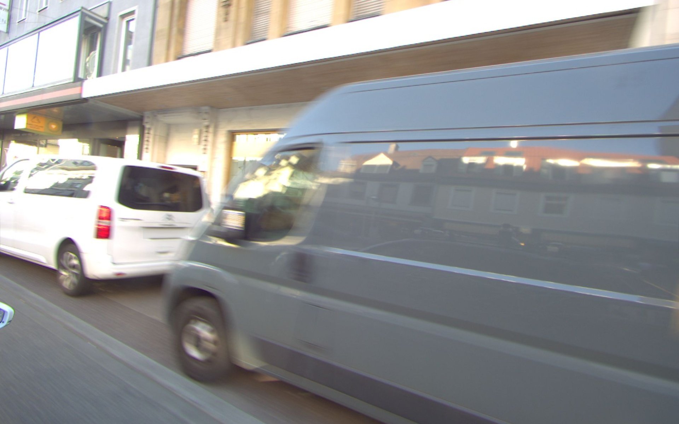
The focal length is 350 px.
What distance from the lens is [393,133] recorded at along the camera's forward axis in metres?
2.11

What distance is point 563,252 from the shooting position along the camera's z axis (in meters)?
1.61

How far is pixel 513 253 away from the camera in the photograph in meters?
1.71

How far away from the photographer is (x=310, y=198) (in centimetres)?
233

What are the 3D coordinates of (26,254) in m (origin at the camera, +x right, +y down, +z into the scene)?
(-4.74, 0.48, 5.26)

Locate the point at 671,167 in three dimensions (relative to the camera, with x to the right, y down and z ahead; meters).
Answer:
(1.40, -0.22, 1.48)

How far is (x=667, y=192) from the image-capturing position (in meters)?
1.47

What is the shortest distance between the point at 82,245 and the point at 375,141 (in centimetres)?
434

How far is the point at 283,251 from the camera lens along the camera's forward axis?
97.2 inches

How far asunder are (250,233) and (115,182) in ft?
9.89

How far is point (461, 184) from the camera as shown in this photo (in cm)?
188

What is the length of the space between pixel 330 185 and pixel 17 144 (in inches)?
892

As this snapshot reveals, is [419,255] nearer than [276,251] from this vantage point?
Yes

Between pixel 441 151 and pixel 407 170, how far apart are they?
0.69 ft

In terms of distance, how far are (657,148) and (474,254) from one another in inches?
34.2

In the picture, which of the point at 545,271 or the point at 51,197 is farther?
the point at 51,197

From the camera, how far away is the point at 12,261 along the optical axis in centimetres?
636

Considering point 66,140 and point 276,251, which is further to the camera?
point 66,140

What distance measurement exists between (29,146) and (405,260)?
23305 millimetres

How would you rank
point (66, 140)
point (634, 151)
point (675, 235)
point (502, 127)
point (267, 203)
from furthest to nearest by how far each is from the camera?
point (66, 140) > point (267, 203) > point (502, 127) > point (634, 151) > point (675, 235)

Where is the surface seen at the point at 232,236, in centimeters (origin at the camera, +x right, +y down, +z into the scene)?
(-79, 11, 256)

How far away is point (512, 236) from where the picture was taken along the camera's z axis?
1.74 meters

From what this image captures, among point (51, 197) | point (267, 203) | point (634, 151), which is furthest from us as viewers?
point (51, 197)
